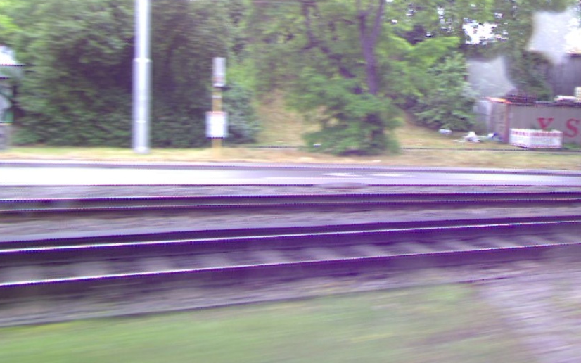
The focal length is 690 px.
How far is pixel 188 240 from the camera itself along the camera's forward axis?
8.16m

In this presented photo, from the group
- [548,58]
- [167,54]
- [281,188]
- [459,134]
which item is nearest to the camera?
[281,188]

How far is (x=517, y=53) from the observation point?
1946 inches

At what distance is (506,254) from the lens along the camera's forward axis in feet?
25.8

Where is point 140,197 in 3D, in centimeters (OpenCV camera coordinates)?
(-260, 25, 1252)

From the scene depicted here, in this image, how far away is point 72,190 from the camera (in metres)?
12.8

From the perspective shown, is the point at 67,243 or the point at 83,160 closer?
the point at 67,243

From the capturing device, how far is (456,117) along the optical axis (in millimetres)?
50422

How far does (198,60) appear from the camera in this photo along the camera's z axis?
113ft

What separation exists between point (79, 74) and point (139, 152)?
14.0 metres

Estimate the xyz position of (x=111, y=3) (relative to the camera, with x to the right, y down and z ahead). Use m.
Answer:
(-9.14, -8.80, 36.14)

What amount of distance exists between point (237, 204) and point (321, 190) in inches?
98.5

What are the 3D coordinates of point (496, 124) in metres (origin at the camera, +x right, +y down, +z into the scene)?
(13.53, -3.56, 44.20)

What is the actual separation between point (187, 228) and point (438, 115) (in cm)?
3909

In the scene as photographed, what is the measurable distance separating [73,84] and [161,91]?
433cm

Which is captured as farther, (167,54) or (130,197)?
(167,54)

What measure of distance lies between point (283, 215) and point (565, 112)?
38404mm

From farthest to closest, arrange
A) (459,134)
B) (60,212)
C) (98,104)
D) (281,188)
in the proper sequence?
(459,134) → (98,104) → (281,188) → (60,212)

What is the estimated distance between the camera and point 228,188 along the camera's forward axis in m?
13.7

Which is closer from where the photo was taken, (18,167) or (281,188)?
(281,188)

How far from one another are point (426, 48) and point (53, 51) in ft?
60.3

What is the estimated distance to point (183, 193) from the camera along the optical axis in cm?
1277

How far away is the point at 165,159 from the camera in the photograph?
67.8ft
